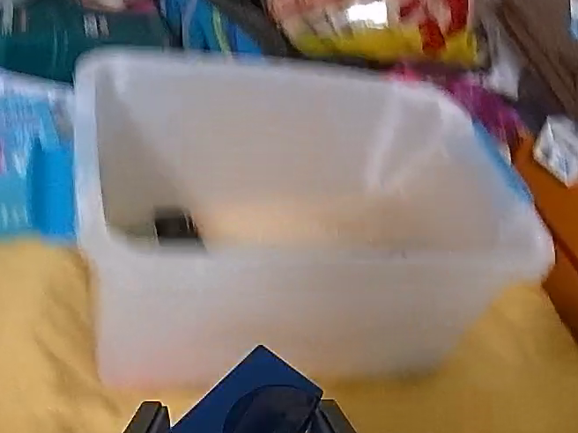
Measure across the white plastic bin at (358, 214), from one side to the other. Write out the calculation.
Real span ≈ 21.3 cm
Edge pixels: (307, 64), (321, 378)
Span in the image = √((321 - 307)² + (378 - 64)²) = 314 px
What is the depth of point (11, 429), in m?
0.35
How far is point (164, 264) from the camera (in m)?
0.29
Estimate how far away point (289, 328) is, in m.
0.37
